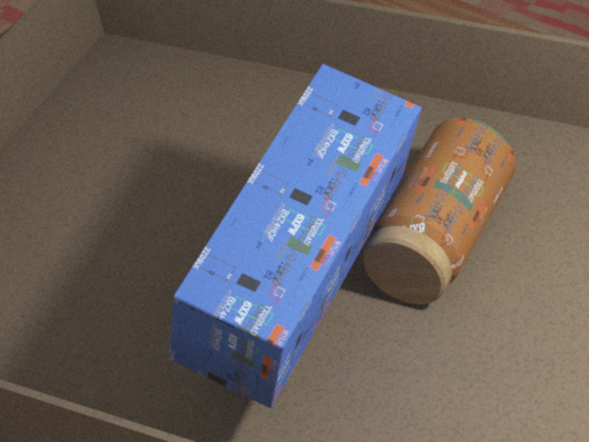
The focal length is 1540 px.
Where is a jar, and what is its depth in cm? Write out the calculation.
Pixel: (439, 211)
Edge pixels: (390, 296), (486, 124)
Apparent size = √((486 − 390)² + (296 − 124)²) = 197 px
Real size ≈ 13.1 cm
Distance from the camera = focal length × real size / apparent size = 1540 × 13.1 / 197 = 102.4 cm
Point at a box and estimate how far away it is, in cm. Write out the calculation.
Pixel: (291, 236)
Edge pixels: (208, 377), (372, 86)
Apparent size = √((372 − 208)² + (377 − 86)²) = 334 px
Real size ≈ 20.7 cm
Distance from the camera = focal length × real size / apparent size = 1540 × 20.7 / 334 = 95.4 cm
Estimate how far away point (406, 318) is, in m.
0.981
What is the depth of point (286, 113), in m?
1.148
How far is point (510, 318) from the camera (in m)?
0.969
